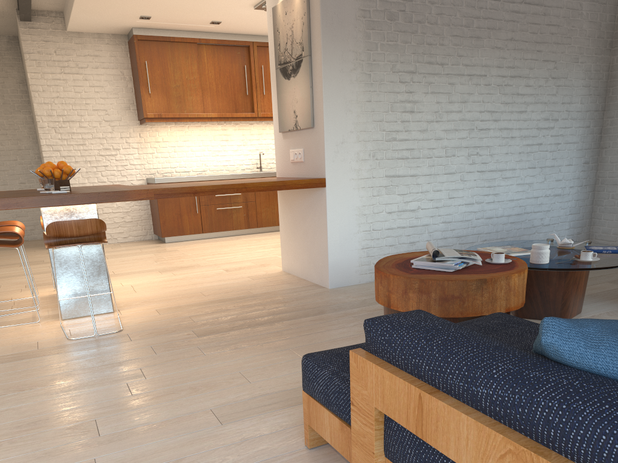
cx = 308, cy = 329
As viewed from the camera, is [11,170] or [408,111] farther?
[11,170]

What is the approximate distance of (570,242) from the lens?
141 inches

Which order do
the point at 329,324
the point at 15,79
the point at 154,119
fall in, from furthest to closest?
1. the point at 15,79
2. the point at 154,119
3. the point at 329,324

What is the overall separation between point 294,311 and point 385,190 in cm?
146

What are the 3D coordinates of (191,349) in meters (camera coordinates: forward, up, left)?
(3.18, -0.12, 0.71)

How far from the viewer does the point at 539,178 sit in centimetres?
530

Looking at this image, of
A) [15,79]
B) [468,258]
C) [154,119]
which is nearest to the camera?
[468,258]

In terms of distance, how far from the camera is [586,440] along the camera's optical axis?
88 centimetres

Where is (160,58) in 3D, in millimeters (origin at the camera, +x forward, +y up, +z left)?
(7113, 3664, 2011)

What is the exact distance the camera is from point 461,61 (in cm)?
454

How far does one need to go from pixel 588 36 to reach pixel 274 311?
13.8 feet

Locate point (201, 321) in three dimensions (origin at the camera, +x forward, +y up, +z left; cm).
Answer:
(374, 6, 76)

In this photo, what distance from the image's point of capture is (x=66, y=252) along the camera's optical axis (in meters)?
3.83

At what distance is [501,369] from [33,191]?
425 centimetres

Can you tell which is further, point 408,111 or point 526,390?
point 408,111

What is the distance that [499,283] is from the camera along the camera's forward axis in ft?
8.93

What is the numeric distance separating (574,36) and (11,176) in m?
8.00

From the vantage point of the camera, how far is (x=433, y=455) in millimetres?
1276

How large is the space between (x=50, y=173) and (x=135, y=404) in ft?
7.94

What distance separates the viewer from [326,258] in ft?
14.7

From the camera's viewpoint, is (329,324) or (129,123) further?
(129,123)

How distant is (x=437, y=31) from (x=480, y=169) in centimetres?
125

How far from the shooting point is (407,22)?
4213mm
